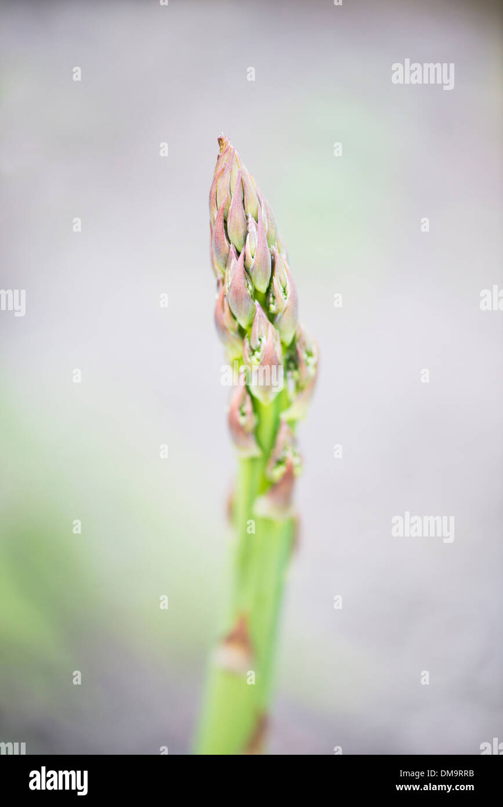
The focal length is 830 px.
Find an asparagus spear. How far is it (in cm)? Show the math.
Location: (260, 445)
Edges: (235, 150), (250, 750)
Apparent size = √((250 − 235)² + (750 − 150)²) = 600 px
Real size ≈ 9.5 cm
Distance from the camera = focal length × real size ÷ apparent size = 830 × 9.5 ÷ 600 = 13.1 cm
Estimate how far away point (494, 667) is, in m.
0.16
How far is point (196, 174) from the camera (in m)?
0.16
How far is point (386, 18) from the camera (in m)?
0.16
